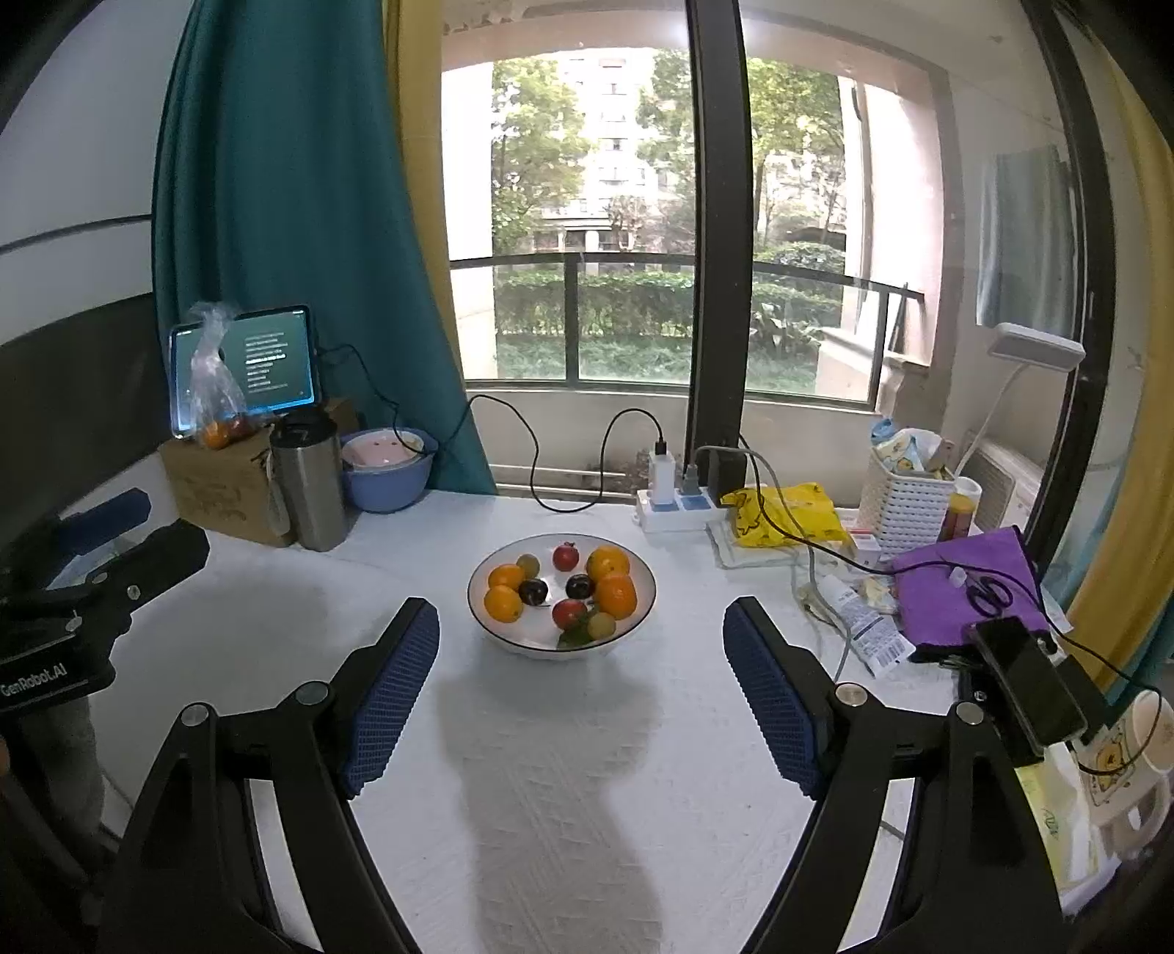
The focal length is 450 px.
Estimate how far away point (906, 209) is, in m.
1.623
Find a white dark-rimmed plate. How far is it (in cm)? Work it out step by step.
Position in the image: (536, 634)
Opposite edges: (468, 597), (654, 597)
Size in the image = 654 − 468 = 186 px
Physical size ≈ 17.5 cm
Depth = focal length × physical size ÷ size in the image = 450 × 17.5 ÷ 186 = 42.3 cm
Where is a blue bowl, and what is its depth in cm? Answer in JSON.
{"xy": [373, 488], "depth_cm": 54.5}
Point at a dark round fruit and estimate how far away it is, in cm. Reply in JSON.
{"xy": [532, 591], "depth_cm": 42.1}
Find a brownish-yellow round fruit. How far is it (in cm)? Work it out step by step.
Position in the image: (613, 591)
Opposite edges: (615, 573), (615, 618)
Size in the image = 618 − 573 = 45 px
Physical size ≈ 4.1 cm
Depth = focal length × physical size ÷ size in the image = 450 × 4.1 ÷ 45 = 41.0 cm
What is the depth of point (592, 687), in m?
0.342
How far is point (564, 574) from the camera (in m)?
0.475
